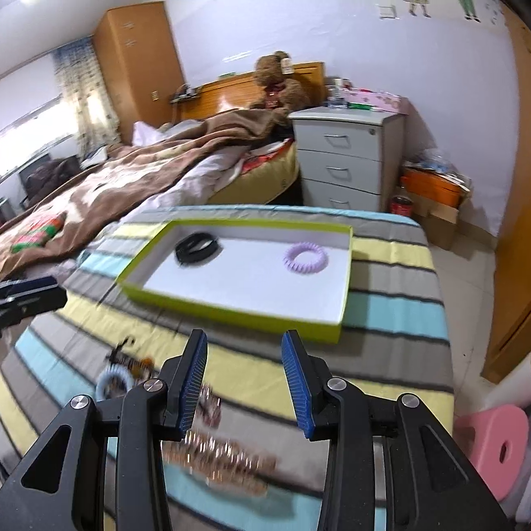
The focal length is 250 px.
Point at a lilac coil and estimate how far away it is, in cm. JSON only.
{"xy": [315, 266], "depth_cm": 28.9}
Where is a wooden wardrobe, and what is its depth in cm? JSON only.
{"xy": [145, 76], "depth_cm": 156.8}
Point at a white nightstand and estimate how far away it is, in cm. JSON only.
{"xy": [349, 152], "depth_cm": 81.9}
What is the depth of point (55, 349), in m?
0.27
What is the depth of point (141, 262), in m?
0.35
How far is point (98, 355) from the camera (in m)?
0.26
